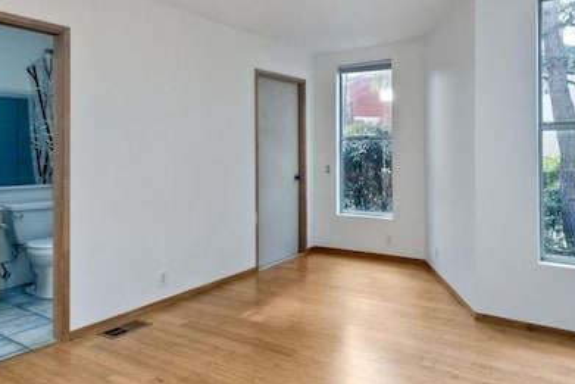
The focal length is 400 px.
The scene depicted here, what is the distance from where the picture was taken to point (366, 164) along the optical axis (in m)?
5.04

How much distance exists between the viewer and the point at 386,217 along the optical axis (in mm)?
4911

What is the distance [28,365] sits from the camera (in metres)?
2.93

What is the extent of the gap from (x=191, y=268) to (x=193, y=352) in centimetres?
120

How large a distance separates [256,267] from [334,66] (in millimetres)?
2650

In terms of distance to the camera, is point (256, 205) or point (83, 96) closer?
point (83, 96)

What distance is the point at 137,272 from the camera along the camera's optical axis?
12.0 ft

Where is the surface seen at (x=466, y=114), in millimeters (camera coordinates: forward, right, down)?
(3085, 1483, -641)

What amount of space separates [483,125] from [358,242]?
103 inches

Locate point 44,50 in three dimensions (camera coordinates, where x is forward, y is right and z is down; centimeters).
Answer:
(450, -245, -149)

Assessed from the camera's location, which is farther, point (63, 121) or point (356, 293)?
point (356, 293)

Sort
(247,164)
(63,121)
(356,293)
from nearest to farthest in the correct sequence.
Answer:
1. (63,121)
2. (356,293)
3. (247,164)

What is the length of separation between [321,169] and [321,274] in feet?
4.79

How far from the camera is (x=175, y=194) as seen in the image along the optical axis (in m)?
3.86

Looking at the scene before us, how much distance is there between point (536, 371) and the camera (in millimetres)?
2321

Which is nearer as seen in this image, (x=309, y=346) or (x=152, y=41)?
(x=309, y=346)

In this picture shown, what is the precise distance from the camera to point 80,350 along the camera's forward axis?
309 cm

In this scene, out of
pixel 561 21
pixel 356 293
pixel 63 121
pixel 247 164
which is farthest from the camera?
pixel 247 164

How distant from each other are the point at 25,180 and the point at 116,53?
83.0 inches

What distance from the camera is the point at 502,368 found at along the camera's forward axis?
2.39 metres

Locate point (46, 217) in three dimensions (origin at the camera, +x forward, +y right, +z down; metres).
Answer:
(4.49, -2.32, 0.21)

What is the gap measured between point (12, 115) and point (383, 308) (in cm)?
417

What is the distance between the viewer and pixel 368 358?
266 centimetres
